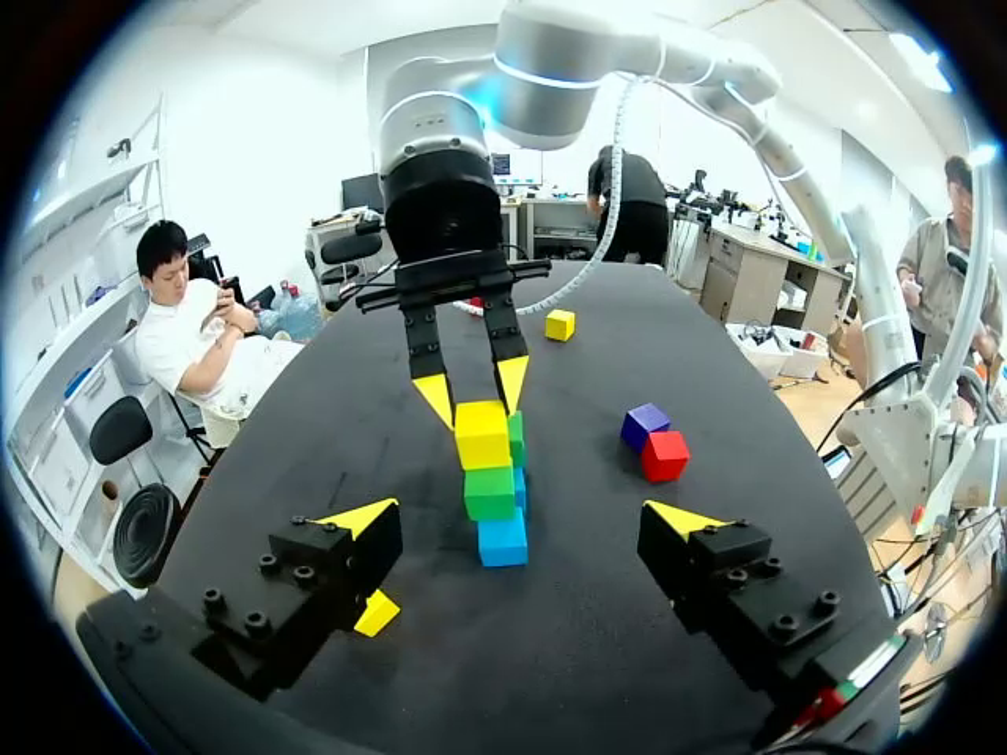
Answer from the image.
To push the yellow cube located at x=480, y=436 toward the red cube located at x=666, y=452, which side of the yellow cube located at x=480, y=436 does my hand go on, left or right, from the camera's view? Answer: Left.
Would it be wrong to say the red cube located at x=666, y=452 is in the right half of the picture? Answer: No.
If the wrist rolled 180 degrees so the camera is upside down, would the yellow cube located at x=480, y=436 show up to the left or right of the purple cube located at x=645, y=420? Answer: Right.
